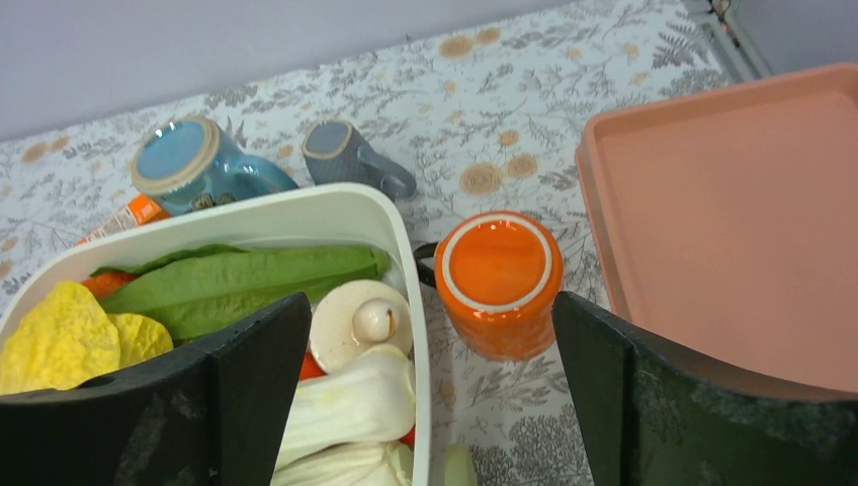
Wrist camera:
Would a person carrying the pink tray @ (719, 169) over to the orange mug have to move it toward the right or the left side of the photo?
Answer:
left
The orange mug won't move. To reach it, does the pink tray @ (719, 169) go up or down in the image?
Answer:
down
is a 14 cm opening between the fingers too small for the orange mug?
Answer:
No
